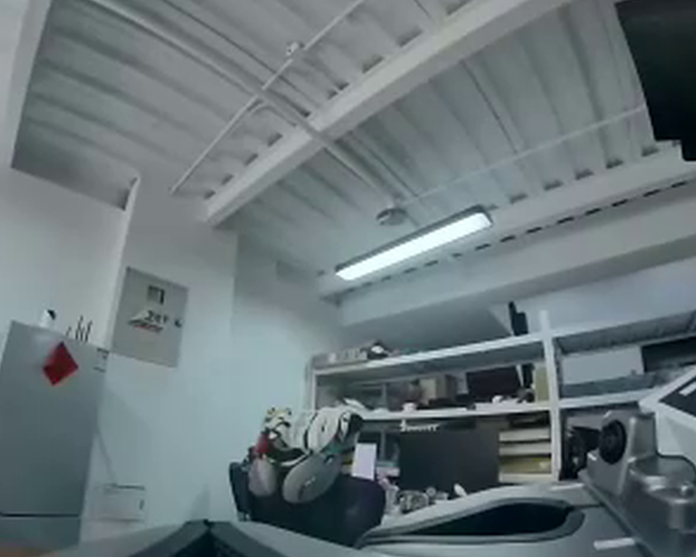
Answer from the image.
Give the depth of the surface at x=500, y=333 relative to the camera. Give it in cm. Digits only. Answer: 438.3
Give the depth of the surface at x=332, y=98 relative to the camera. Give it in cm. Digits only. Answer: 206.9
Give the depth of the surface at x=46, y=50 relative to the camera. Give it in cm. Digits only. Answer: 135.5
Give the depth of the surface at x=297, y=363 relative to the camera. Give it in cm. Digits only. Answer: 331.4
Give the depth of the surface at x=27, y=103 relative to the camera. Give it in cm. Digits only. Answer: 156.0
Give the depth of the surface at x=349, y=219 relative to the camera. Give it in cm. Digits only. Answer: 314.3
